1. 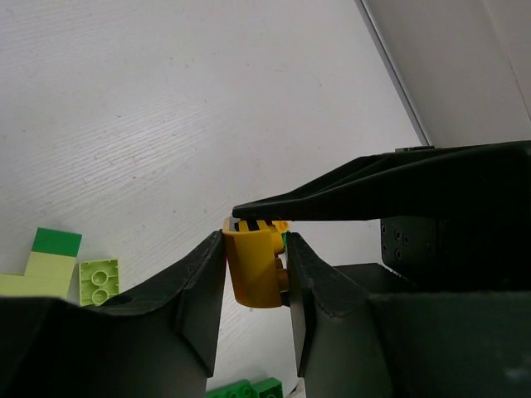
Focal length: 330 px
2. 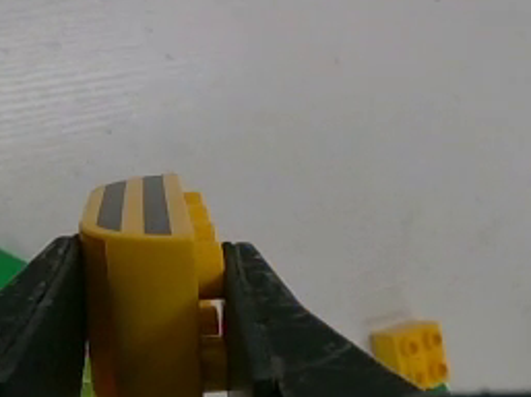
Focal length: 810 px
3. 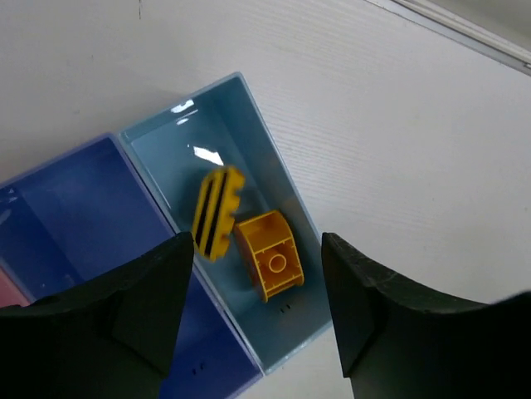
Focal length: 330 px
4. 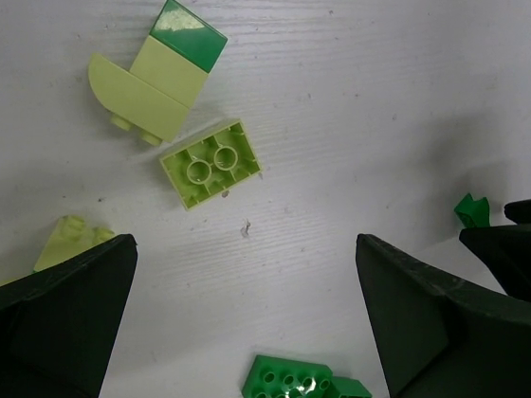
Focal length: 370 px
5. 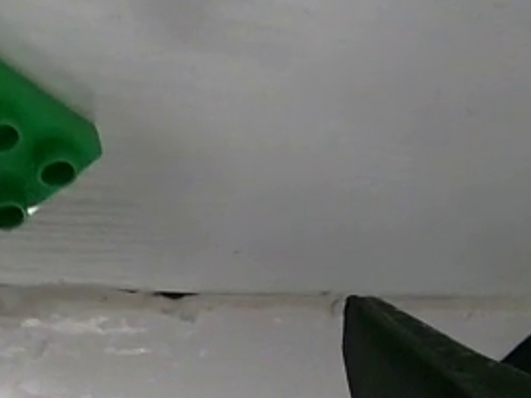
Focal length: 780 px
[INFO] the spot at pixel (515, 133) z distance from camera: 22.2 centimetres
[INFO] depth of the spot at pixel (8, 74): 15.0 centimetres
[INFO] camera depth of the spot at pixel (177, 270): 21.7 centimetres
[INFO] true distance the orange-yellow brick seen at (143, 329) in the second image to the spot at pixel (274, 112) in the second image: 29.9 centimetres
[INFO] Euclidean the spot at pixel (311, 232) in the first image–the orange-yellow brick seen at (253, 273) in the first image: 31.4 centimetres
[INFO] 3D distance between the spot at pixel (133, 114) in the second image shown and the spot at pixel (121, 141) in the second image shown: 1.5 centimetres
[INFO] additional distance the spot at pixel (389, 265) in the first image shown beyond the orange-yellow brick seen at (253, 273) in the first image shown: 4.0 centimetres
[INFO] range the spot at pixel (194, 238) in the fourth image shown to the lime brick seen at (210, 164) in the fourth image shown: 5.1 centimetres
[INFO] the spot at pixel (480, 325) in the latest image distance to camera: 29.2 centimetres
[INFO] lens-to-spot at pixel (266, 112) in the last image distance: 18.6 centimetres
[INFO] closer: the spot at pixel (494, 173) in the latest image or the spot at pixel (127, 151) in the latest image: the spot at pixel (127, 151) in the latest image
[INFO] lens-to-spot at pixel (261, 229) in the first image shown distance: 13.3 centimetres
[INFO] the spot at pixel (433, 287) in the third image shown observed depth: 34.4 centimetres
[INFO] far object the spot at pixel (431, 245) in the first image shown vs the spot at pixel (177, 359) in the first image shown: the spot at pixel (431, 245) in the first image shown
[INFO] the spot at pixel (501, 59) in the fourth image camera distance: 28.2 centimetres
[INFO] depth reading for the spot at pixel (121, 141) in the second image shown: 37.7 centimetres
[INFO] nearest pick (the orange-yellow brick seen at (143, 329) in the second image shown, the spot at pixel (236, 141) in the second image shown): the orange-yellow brick seen at (143, 329) in the second image shown
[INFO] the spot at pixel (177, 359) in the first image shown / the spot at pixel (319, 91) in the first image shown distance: 46.5 centimetres
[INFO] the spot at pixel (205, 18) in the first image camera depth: 39.7 centimetres
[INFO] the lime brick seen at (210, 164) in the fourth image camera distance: 20.0 centimetres
